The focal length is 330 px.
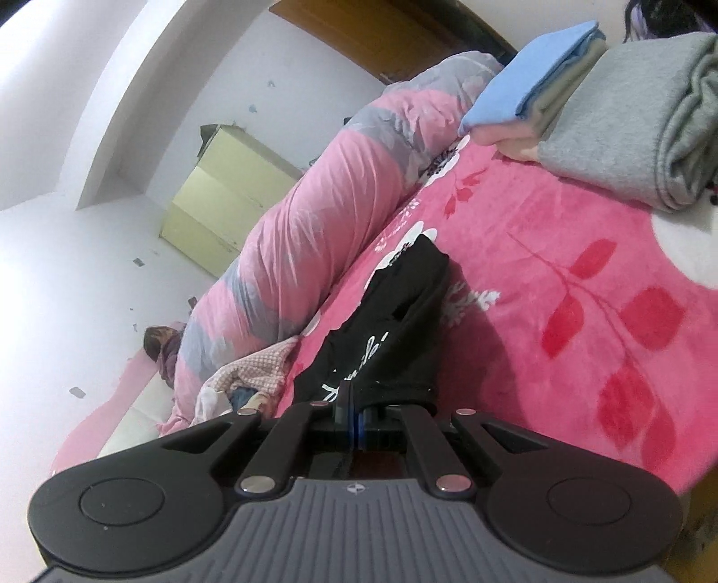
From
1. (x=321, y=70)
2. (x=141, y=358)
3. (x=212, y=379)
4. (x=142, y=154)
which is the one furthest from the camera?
(x=142, y=154)

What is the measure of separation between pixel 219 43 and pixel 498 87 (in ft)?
9.51

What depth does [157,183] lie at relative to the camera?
8.642 feet

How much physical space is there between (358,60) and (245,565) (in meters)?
2.60

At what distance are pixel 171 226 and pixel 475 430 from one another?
111.96 inches

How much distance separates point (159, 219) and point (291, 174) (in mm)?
1335

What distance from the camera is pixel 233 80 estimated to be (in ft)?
7.32

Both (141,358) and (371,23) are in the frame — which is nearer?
(141,358)

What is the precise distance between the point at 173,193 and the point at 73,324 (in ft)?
5.73

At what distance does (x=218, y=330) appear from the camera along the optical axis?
3.191ft

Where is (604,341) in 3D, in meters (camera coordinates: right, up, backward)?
(0.171, -0.024, -0.186)

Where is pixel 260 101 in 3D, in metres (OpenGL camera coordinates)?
(-0.796, 1.715, -2.327)

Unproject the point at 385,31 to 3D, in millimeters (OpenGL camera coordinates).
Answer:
(209, 2048, -1862)

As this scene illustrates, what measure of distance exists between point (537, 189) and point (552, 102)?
4.97 inches

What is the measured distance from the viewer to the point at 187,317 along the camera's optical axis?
207.6 centimetres

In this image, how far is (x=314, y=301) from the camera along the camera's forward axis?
1.01 metres

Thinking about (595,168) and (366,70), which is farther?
(366,70)

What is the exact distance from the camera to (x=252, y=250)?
0.95 meters

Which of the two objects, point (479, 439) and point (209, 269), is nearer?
point (479, 439)

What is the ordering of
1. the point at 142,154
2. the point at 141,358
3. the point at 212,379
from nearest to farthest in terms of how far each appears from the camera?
the point at 212,379 < the point at 141,358 < the point at 142,154

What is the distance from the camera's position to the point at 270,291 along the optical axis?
956mm

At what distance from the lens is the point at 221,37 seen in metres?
2.00

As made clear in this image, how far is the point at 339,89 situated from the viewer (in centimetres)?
224.4
